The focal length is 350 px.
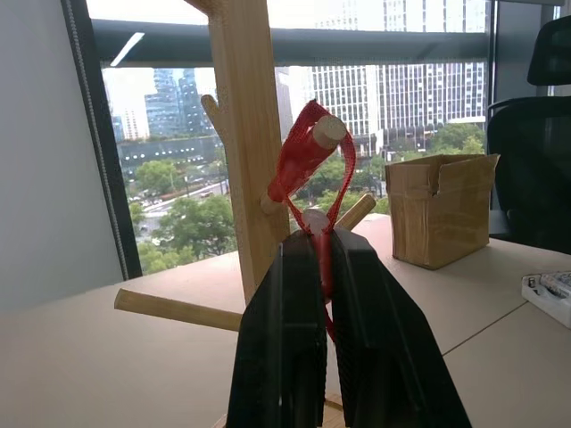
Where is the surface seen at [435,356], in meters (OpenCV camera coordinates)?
(0.026, 0.025, 0.061)

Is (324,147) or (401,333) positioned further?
(324,147)

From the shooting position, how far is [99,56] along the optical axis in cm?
73.8

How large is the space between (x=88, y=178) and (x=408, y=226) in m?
0.653

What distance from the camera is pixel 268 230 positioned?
0.513 feet

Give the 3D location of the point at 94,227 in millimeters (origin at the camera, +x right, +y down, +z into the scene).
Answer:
(-420, 27, 763)

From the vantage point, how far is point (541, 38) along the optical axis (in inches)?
34.44

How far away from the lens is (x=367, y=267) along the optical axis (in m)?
0.074

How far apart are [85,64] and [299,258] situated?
2.716ft

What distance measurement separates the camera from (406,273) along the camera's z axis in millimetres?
527

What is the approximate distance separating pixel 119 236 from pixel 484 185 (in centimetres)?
74.0

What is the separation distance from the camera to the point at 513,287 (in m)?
0.454

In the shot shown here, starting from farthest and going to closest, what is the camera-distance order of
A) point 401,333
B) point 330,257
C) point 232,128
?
1. point 232,128
2. point 330,257
3. point 401,333

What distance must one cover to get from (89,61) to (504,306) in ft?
2.781

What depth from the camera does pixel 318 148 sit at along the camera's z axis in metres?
0.098

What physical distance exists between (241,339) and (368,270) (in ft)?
0.096

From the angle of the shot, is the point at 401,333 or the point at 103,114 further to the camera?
the point at 103,114

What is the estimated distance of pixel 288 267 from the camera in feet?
0.245

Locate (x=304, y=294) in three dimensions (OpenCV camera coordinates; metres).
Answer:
(0.004, 0.015, 0.068)

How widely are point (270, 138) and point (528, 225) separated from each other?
39.61 inches

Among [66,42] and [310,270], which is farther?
[66,42]

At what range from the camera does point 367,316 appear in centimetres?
6.5

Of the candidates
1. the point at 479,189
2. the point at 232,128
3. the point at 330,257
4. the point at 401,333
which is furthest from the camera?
the point at 479,189
